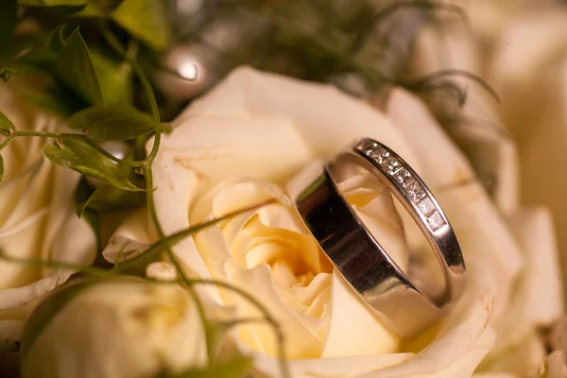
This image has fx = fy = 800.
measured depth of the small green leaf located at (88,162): 7.9 centimetres
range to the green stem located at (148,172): 7.8 centimetres
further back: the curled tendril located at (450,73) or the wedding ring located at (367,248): the curled tendril
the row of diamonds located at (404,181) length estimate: 1.2 centimetres
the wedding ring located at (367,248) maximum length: 2.0 centimetres
